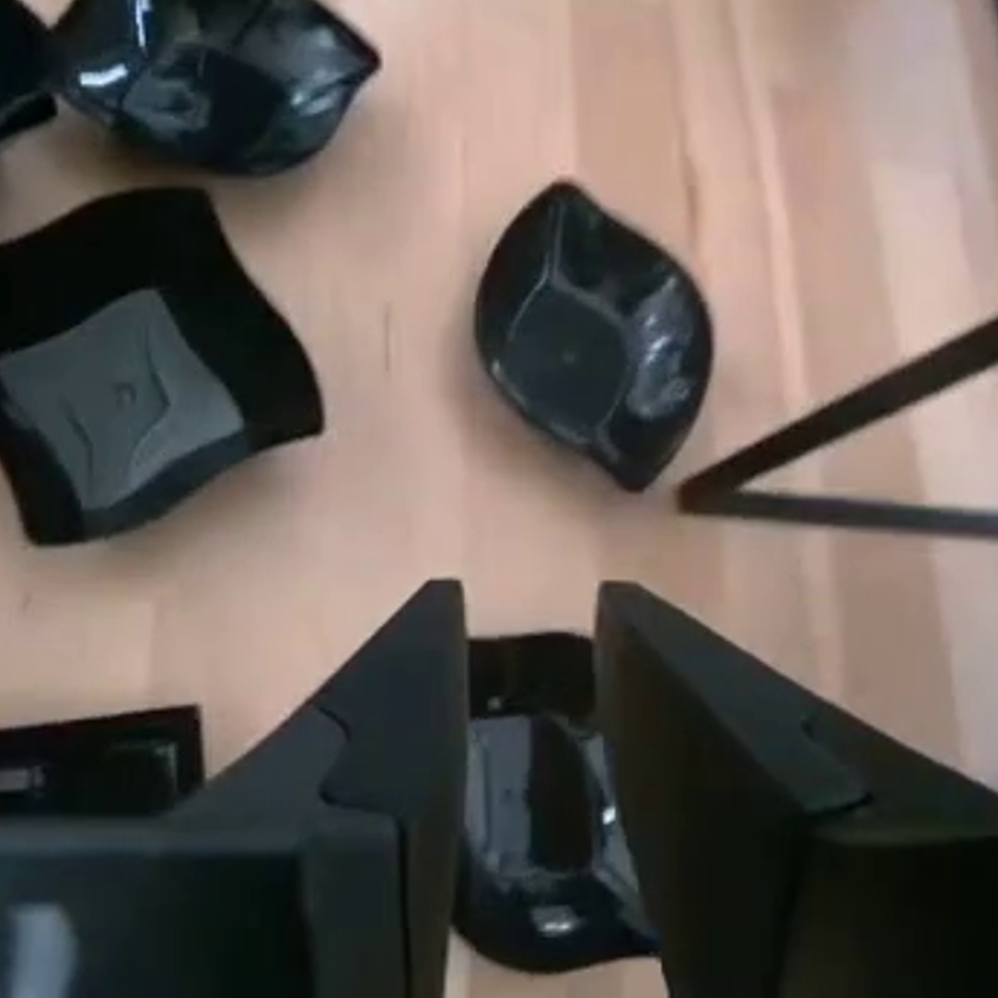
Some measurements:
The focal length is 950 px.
- how far to strafe and how far to raise or lower to aim at the plate @ x=523, y=796
Report lengths in millimetres.
- Jog 17 millimeters to the right and 122 millimeters down.
- Along the gripper's axis, how far is the plate @ x=523, y=796 ahead of the jaws, in millimetres?
- About 122 millimeters, forward only.
